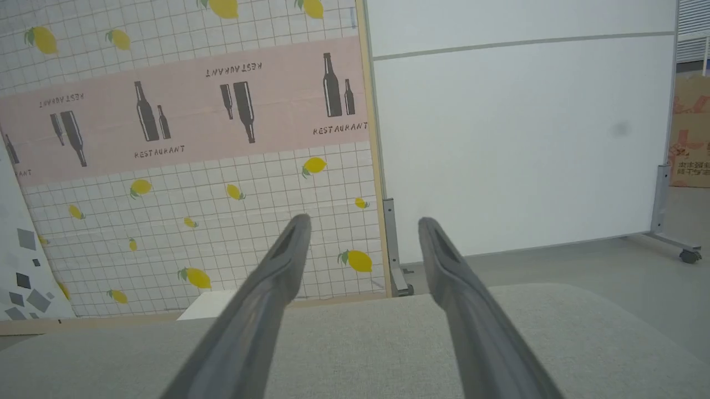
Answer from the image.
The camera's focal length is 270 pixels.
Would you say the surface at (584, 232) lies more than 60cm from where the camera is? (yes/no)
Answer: yes
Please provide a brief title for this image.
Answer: Gripper Before an Empty Grey Surface
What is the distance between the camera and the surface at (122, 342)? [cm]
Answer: 41.5
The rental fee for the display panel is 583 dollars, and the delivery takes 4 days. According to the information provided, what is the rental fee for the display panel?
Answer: 583 dollars
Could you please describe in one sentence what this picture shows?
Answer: Two dark gripper fingers extend over a grey surface, with a patterned panel and a plain white board on wheels standing behind it.
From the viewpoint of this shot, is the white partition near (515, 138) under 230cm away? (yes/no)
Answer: yes
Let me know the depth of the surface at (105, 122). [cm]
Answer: 80.1
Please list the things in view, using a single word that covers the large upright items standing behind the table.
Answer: Partitions
